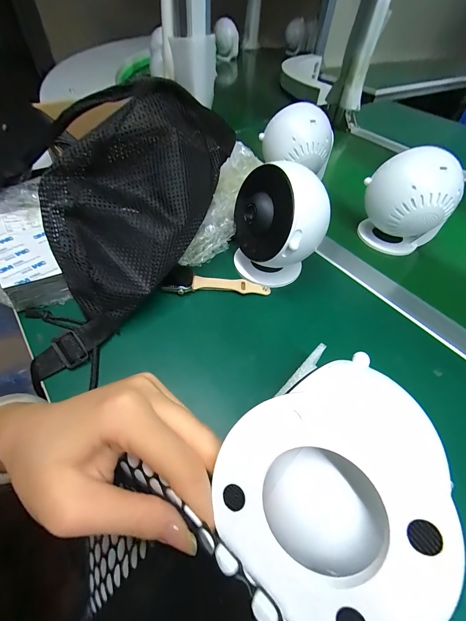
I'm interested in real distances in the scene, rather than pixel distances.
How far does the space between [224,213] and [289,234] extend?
0.354ft

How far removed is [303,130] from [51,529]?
49.5cm

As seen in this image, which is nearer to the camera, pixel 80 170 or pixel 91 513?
pixel 91 513

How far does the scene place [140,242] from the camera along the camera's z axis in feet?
0.86

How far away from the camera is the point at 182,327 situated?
1.021 feet

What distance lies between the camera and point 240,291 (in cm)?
32.5

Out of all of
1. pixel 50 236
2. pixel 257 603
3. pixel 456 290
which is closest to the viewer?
pixel 257 603

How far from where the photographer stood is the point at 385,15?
0.61 m

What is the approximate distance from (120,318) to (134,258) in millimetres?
59

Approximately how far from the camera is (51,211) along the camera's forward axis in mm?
231

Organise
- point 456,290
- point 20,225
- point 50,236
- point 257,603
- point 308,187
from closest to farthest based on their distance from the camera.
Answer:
point 257,603 → point 50,236 → point 308,187 → point 20,225 → point 456,290

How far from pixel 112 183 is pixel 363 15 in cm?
72.1

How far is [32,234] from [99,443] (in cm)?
28.9

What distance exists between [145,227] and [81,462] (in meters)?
0.20

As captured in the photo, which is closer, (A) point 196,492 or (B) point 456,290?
(A) point 196,492

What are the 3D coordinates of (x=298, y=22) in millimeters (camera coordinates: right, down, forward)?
(342, -1507, 1472)

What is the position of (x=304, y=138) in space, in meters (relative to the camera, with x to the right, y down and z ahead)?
(0.105, -0.254, 0.415)

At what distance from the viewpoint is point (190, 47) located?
0.40m

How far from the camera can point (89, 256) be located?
0.25 m

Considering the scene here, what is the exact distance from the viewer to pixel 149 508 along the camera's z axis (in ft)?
0.39

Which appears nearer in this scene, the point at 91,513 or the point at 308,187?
the point at 91,513

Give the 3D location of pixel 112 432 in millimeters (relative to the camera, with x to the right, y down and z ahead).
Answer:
(-50, 50, 116)

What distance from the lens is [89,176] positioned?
258 millimetres
